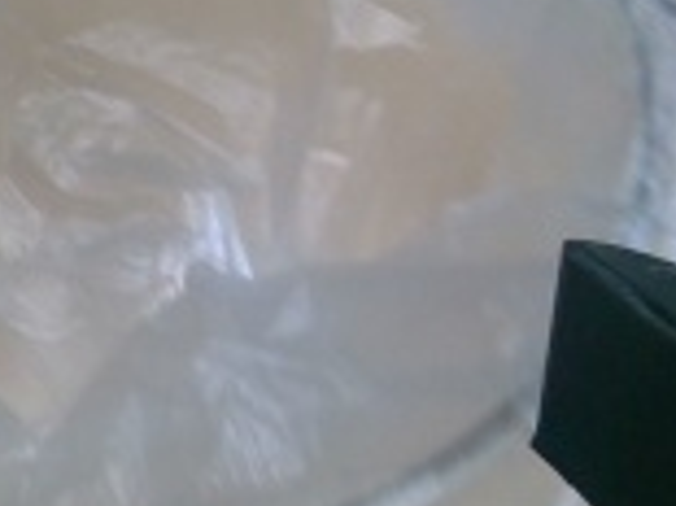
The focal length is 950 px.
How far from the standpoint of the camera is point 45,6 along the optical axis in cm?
22.7

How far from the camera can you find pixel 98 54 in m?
0.236

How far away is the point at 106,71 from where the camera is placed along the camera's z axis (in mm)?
238

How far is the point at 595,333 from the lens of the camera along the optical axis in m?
0.099

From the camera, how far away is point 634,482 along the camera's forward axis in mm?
93
